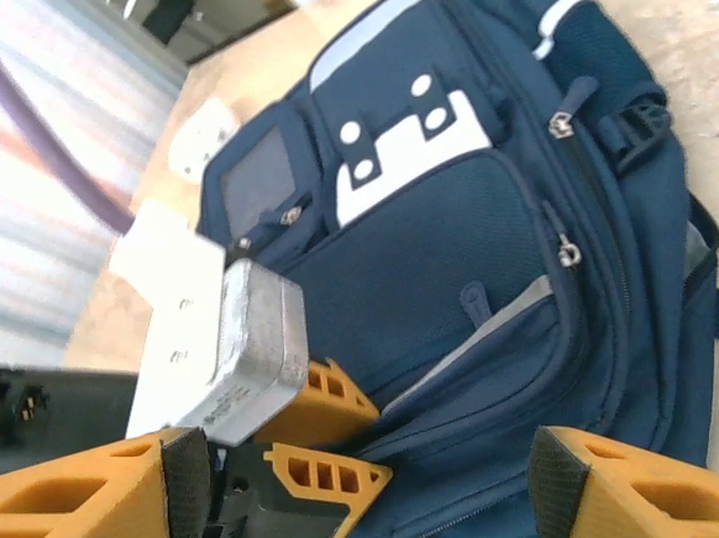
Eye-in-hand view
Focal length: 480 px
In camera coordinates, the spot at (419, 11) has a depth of 345 millimetres.
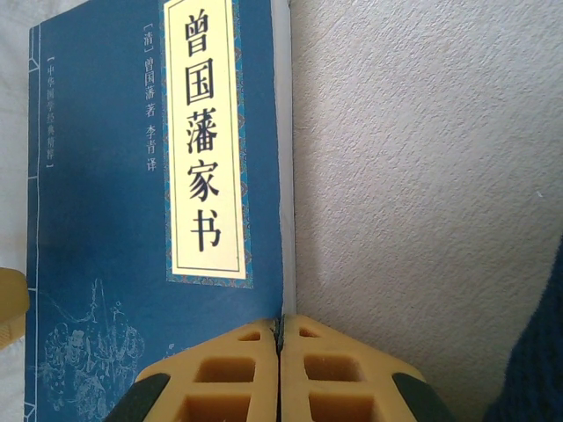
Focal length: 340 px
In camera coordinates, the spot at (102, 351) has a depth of 122 millimetres.
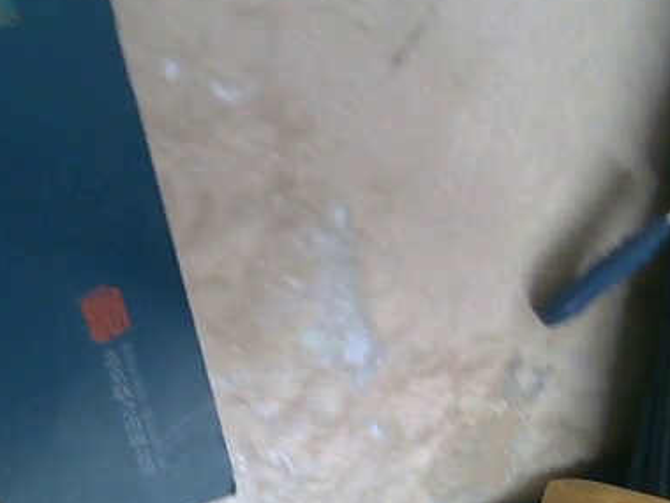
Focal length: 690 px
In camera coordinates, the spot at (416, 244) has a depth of 131 millimetres.
